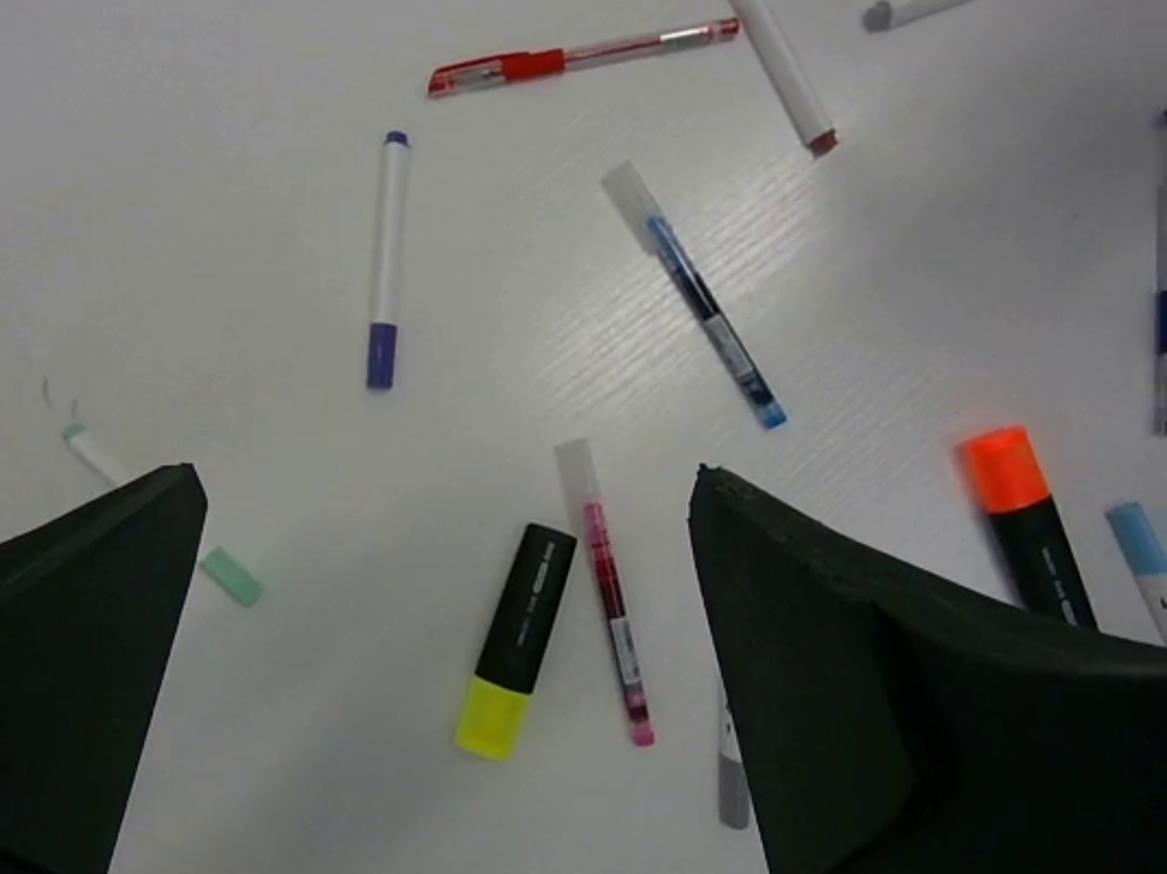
Which way, left or right, should you tell someone standing in front of the camera and facing it to turn so the orange highlighter seen at [1004, 470] is straight ahead? Answer: left
Once the picture is given a quarter turn to the left, is the orange highlighter seen at [1004, 470] positioned lower or higher than the yellow highlighter seen at [519, 634]? Answer: higher
If objects in the photo were listed from top to bottom, which of the yellow highlighter seen at [519, 634] or the orange highlighter seen at [1004, 470] would come later? Answer: the yellow highlighter
